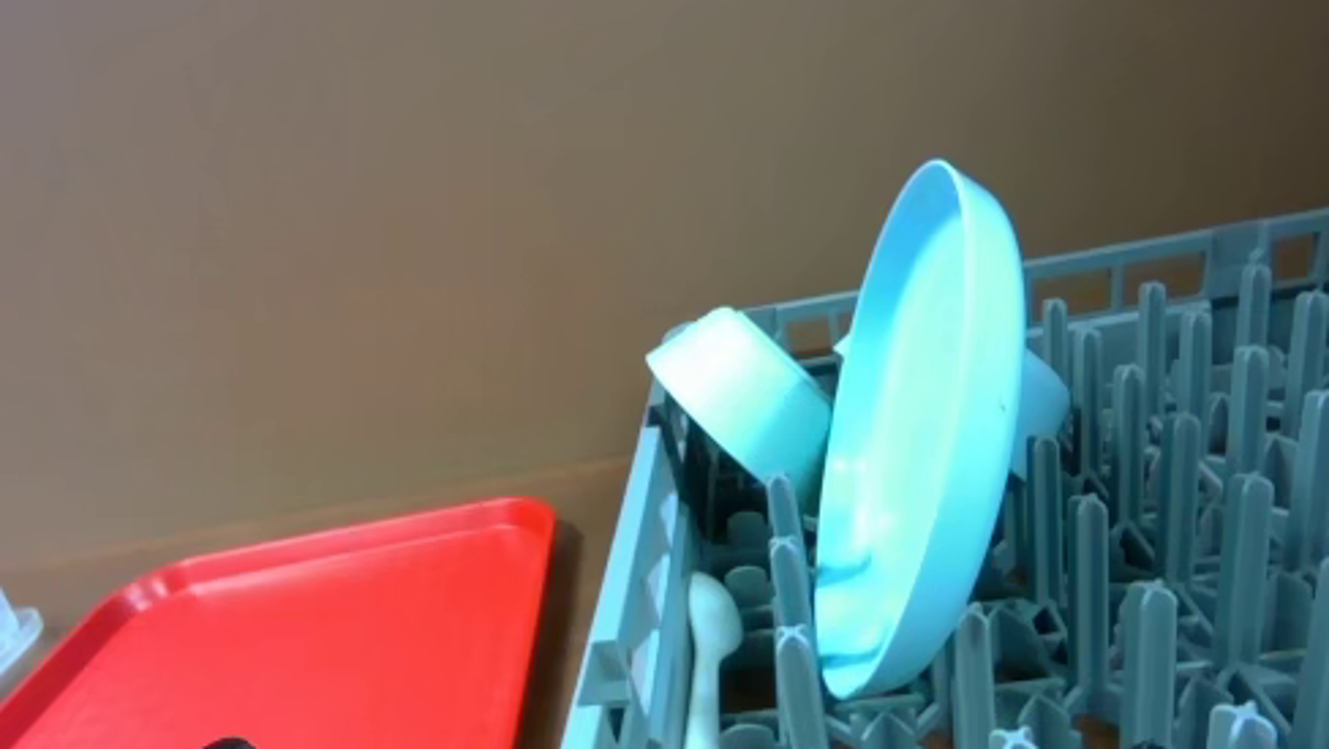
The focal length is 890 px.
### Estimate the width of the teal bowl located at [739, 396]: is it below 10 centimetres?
Yes

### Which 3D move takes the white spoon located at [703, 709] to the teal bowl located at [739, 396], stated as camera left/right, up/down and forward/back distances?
Right by 1.7 centimetres, up by 12.2 centimetres and forward by 6.6 centimetres

